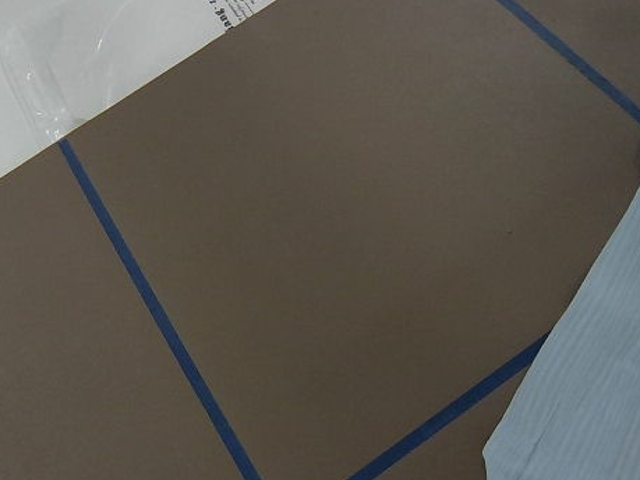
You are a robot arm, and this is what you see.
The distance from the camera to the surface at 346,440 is 46 centimetres.
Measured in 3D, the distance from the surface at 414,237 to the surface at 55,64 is 52 centimetres.
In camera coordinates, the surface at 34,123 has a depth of 75 centimetres.
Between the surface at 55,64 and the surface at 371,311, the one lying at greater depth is the surface at 55,64.
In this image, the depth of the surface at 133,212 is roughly 56 centimetres.
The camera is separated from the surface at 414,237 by 51 centimetres.
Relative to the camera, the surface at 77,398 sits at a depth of 50 centimetres.
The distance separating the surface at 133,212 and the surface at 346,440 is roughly 26 centimetres.
